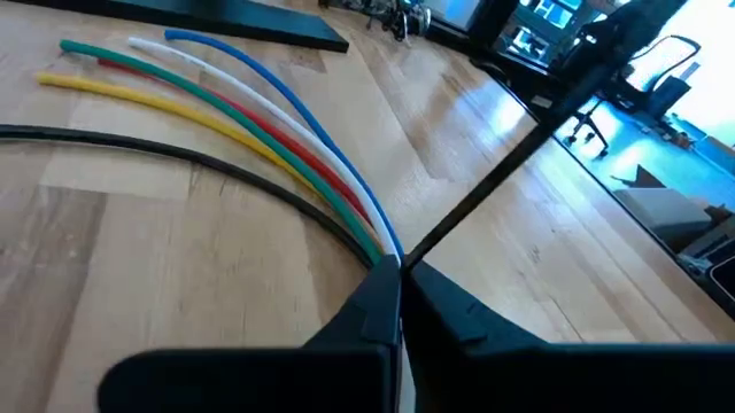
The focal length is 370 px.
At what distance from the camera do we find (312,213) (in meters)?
0.171

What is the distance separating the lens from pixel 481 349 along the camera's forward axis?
57mm

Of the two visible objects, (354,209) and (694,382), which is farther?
(354,209)

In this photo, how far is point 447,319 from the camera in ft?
0.220

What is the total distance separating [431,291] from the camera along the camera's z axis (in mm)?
79

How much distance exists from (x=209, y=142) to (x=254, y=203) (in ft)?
0.139

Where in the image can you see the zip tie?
(505, 172)

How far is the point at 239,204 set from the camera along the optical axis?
162 millimetres

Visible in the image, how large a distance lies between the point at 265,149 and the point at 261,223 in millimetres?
45

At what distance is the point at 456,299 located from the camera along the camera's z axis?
0.076 meters

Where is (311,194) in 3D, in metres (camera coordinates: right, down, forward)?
(-0.029, -0.008, 0.183)

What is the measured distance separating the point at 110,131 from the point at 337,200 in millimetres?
103

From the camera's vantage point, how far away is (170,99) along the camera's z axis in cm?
19.0

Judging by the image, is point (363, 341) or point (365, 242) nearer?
point (363, 341)

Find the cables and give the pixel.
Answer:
(363, 234)

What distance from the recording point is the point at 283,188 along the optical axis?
0.571 ft

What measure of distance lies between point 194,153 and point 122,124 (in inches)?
1.41

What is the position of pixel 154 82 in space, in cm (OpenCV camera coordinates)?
(-11.3, -6.7, 19.3)

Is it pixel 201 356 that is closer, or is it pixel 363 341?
pixel 201 356
